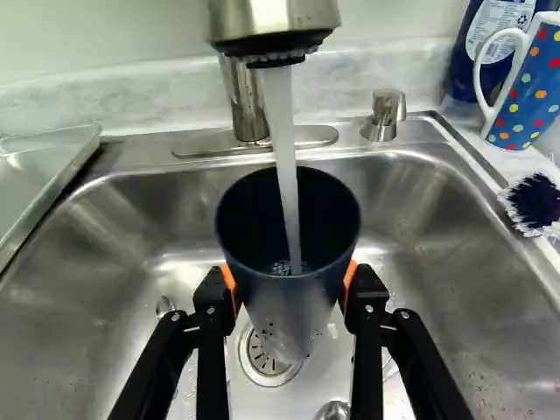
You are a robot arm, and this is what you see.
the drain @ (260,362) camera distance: 34.0 centimetres
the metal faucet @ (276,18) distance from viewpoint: 6.4 centimetres
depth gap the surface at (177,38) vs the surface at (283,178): 19.3 centimetres
